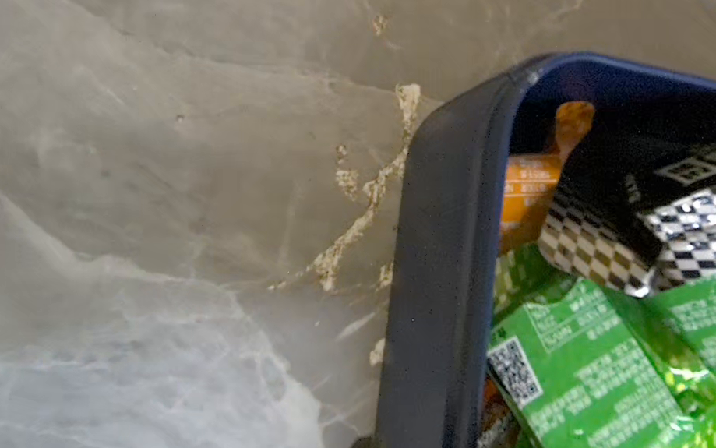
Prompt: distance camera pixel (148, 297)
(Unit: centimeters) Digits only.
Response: 14

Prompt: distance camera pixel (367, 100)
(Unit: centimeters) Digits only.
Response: 15

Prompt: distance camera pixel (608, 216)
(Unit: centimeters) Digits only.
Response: 12

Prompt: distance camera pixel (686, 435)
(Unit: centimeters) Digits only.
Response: 12

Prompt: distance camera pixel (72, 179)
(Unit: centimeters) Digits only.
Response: 14

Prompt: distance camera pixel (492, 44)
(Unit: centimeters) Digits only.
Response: 16

